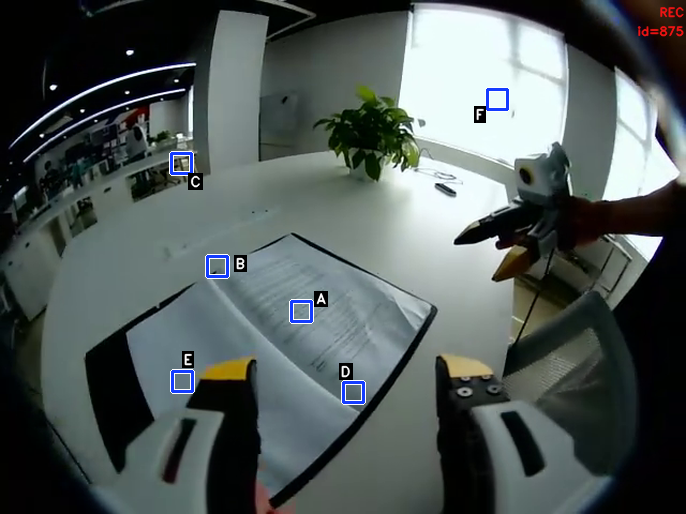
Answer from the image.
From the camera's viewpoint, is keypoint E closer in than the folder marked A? Yes
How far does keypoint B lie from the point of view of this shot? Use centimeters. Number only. 35.6
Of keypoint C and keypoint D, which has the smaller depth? keypoint D
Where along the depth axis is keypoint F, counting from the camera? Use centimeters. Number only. 142.3
